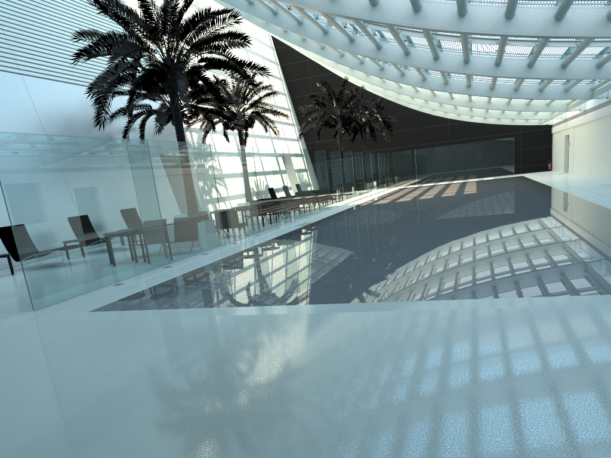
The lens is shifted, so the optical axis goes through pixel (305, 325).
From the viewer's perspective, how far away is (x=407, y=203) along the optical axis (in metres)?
22.9

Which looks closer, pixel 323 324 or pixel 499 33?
pixel 323 324

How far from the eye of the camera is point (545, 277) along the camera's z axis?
6.69 meters

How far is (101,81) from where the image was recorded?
12793 mm

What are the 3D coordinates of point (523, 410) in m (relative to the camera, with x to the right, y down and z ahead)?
(1.35, 0.52, 3.21)

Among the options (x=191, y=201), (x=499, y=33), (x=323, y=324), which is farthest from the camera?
(x=191, y=201)

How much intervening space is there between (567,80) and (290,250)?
640 inches

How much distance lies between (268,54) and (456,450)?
4290cm

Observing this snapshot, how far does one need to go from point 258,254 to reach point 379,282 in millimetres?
5043

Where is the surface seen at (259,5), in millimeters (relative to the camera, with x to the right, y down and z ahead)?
(-1589, -11003, 17872)

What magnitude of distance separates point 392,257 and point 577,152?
25.1 meters

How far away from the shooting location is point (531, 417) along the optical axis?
10.2 ft

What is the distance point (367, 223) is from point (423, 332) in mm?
11491

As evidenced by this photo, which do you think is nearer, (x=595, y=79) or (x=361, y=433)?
(x=361, y=433)

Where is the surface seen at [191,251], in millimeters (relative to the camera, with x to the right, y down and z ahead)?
(-2743, -1797, 12556)

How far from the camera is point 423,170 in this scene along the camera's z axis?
40.0m

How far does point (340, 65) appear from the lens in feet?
95.0

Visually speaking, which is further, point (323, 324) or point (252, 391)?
point (323, 324)

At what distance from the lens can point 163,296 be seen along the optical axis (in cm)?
834

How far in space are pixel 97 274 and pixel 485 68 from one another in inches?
542

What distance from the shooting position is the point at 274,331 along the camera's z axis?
18.0 feet

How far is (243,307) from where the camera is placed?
693 centimetres

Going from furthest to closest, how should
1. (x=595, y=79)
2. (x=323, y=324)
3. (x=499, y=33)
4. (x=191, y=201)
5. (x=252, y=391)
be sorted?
(x=595, y=79) → (x=191, y=201) → (x=499, y=33) → (x=323, y=324) → (x=252, y=391)
